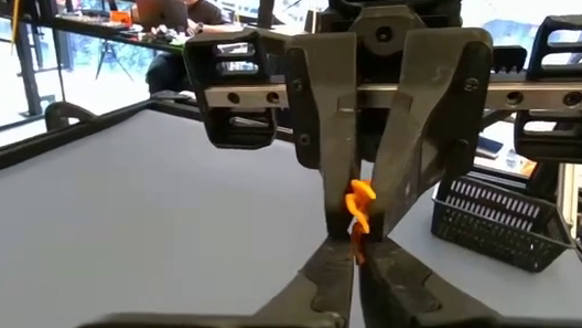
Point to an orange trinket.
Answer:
(357, 250)

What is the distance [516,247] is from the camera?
0.388 m

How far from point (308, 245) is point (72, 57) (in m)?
3.821

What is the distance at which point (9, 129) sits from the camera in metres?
2.485

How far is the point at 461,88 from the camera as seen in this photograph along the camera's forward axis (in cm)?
12.7

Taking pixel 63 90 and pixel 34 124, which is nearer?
pixel 34 124

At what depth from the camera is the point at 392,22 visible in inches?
5.76

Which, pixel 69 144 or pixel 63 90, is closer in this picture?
pixel 69 144

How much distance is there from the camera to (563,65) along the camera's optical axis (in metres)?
0.138

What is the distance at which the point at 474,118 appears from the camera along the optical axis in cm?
13.2

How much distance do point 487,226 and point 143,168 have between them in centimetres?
44.0

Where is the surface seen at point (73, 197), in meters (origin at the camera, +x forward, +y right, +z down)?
(0.406, -0.242, 0.037)

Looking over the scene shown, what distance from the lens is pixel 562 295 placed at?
36.5 cm

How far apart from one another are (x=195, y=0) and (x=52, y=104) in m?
2.319

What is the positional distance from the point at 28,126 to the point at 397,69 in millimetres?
3049

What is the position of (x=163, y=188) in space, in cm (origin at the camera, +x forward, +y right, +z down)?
(45.0, -15.7, 3.1)

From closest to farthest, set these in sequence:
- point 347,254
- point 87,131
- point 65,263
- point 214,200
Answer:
1. point 347,254
2. point 65,263
3. point 214,200
4. point 87,131

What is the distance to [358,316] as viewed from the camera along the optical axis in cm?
30.2
